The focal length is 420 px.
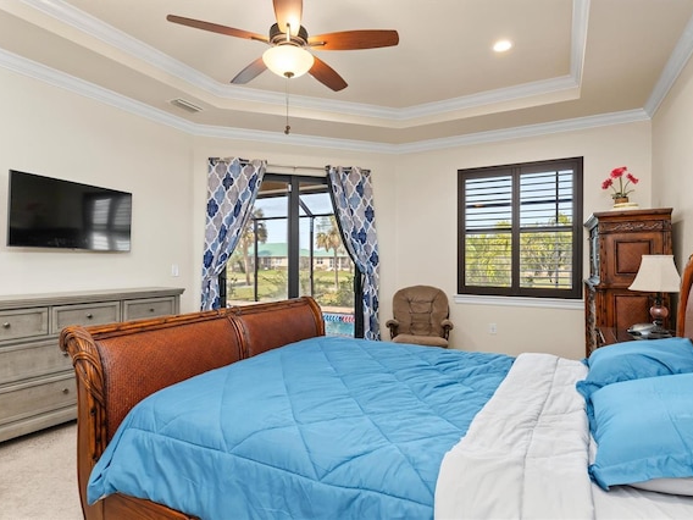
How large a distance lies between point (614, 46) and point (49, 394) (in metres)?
4.69

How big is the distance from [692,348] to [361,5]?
2750mm

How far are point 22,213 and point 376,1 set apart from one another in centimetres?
294

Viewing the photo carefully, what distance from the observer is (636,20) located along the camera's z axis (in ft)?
8.27

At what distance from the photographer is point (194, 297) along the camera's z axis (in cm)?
469

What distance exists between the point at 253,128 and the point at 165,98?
1050 mm

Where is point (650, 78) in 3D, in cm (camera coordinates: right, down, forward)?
(248, -147, 333)

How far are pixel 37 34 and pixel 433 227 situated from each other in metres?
4.03

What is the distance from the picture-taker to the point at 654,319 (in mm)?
2822

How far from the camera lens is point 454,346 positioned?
4.97m

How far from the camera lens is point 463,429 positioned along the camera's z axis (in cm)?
139

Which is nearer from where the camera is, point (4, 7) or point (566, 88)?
point (4, 7)

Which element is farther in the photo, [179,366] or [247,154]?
[247,154]

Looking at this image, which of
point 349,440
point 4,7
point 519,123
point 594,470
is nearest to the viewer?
point 594,470

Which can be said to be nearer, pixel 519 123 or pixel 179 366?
pixel 179 366

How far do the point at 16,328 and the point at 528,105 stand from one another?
4566 mm

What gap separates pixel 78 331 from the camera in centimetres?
173

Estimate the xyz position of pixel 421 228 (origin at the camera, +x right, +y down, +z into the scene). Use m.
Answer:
(0.94, -0.39, 5.21)

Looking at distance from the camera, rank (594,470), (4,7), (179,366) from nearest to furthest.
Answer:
(594,470)
(179,366)
(4,7)

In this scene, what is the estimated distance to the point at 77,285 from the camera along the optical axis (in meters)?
3.65

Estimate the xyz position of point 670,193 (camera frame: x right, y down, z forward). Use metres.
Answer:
(2.67, -0.55, 3.36)

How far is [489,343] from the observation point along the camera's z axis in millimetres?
4784

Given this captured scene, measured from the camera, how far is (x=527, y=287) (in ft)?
15.2
